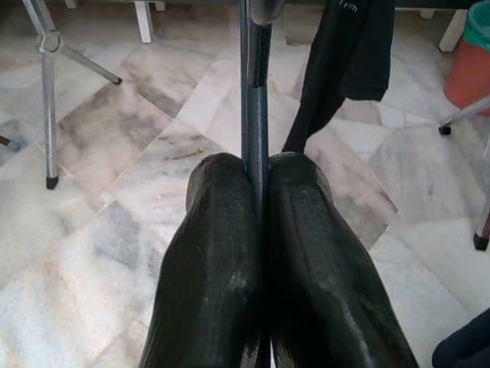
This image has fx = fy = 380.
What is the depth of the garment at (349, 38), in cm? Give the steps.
Actual size ≈ 13.0 cm
Edges: (317, 31), (390, 49)
Apparent size = √((390 − 317)² + (49 − 31)²) = 75 px
Depth = focal length × actual size / apparent size = 380 × 13.0 / 75 = 65.9 cm
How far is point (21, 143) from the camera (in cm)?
112.4
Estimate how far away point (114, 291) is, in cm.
83.8
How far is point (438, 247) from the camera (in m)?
0.892
